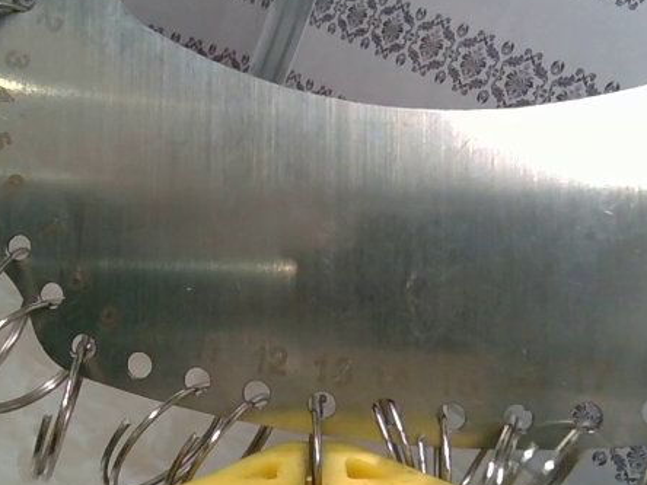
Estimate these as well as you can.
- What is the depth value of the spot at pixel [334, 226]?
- 8.8 centimeters.
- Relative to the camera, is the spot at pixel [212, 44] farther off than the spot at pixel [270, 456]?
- Yes.
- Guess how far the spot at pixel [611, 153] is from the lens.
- 8.5 centimeters.
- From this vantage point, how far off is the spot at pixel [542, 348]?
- 8.5 centimeters.
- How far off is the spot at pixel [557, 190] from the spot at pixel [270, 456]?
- 5.7 centimeters.
